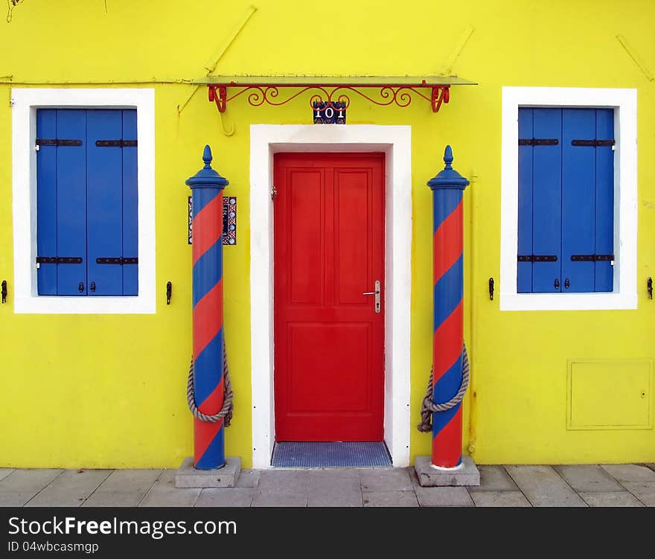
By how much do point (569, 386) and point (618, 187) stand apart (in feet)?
5.03

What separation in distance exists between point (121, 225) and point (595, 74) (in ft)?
12.0

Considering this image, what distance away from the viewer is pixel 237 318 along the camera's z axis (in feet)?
14.1

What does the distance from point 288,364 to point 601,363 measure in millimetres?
2365

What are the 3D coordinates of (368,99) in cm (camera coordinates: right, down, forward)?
(30, -130, 424)

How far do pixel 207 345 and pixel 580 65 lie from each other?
11.0ft

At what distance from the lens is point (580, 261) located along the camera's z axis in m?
4.43

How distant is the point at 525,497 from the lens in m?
3.83

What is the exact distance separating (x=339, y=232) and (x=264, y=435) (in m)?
1.64

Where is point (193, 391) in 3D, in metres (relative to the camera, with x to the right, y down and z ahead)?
(-0.93, 0.77, 4.07)

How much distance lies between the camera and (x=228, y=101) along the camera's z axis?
4227 mm

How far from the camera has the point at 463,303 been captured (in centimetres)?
423

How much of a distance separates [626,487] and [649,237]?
1798 mm

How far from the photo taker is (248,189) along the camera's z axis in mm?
4258

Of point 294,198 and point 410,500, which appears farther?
point 294,198

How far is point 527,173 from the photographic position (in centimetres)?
439

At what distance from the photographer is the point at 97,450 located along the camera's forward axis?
4289 mm

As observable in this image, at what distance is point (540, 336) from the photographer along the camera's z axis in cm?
434

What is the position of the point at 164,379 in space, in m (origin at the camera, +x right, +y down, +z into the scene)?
(-1.19, 0.73, 4.29)

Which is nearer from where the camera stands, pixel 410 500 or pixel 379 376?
pixel 410 500
